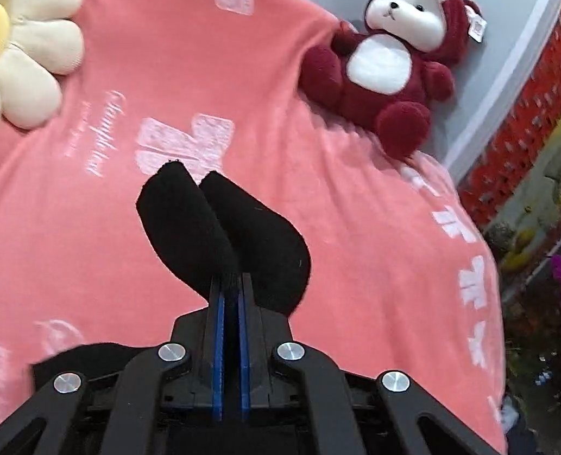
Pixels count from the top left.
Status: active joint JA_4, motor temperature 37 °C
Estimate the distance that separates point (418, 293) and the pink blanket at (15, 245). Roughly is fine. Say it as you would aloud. Twenty-seven inches
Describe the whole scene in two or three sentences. A dark gripper with silver screws reaches in from the bottom over a pink fabric printed with white shapes, and a black piece of cloth stands up at its tip. A dark red and white stuffed toy lies near the top, and part of a pale plush item with some yellow shows at the upper left. A patterned, multicoloured area is visible along the right side.
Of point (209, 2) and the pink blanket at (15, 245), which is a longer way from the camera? Point (209, 2)
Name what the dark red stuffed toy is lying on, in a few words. On the pink fabric
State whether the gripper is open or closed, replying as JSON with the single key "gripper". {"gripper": "closed"}
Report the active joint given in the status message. JA_4
